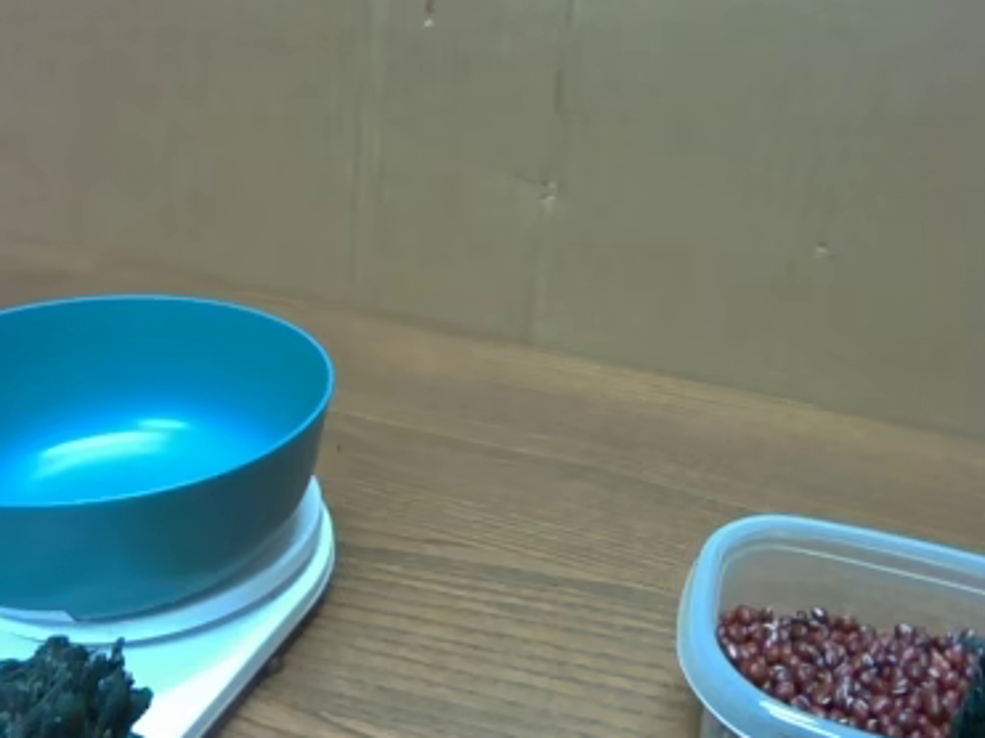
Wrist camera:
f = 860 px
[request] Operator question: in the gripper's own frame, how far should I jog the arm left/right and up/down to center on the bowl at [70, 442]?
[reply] 0.215 m left; 0.113 m down
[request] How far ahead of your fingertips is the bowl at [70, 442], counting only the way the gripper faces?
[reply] 0.260 m
